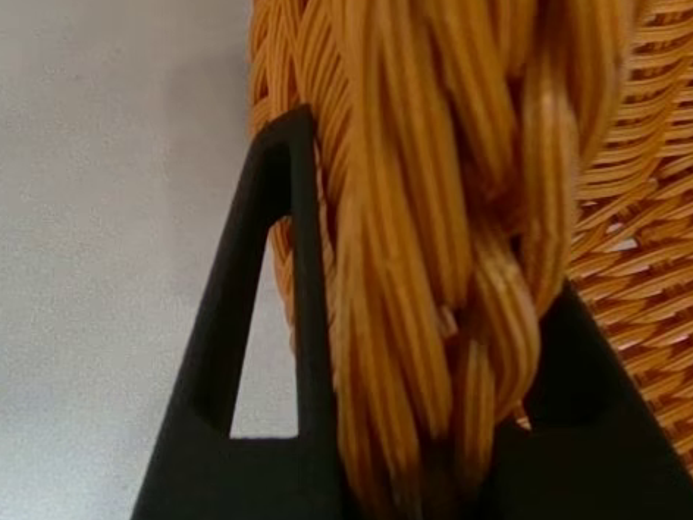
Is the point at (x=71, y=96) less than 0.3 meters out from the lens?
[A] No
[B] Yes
B
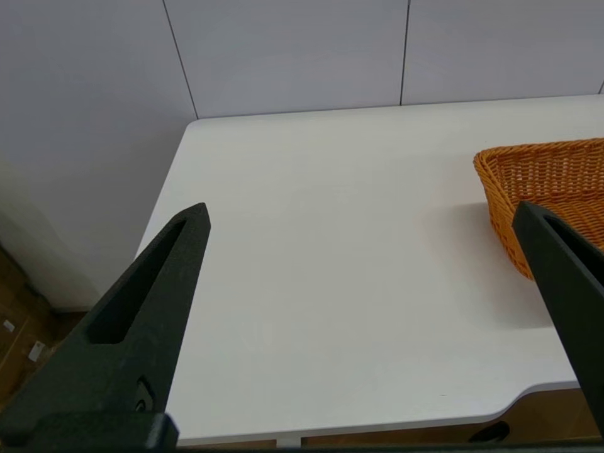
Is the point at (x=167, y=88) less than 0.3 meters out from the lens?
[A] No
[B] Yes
A
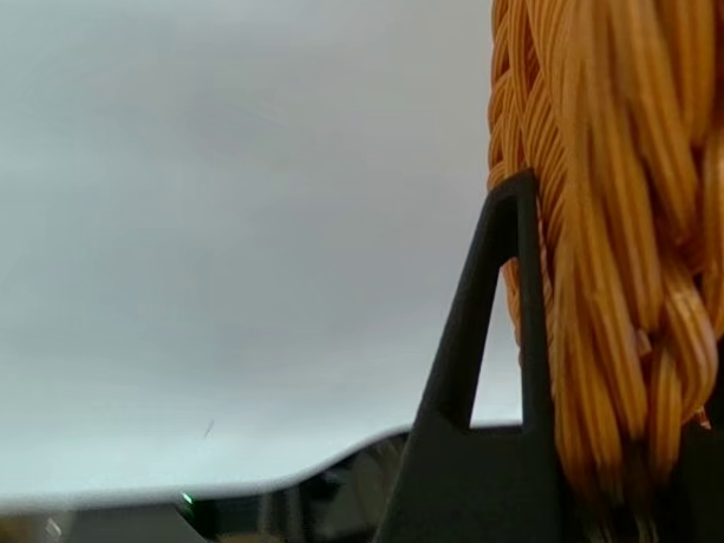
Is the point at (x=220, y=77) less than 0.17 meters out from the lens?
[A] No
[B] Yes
A
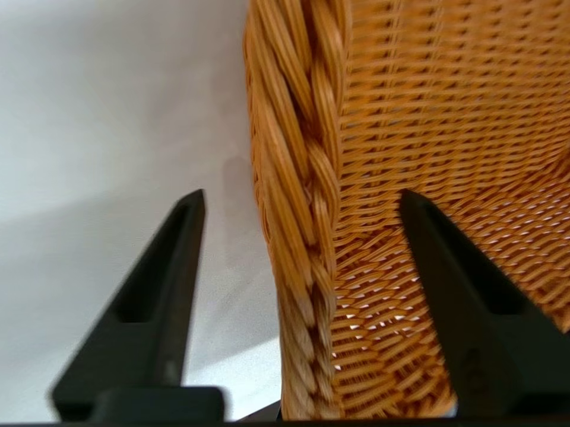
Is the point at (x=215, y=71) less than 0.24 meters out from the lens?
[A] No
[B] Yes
B
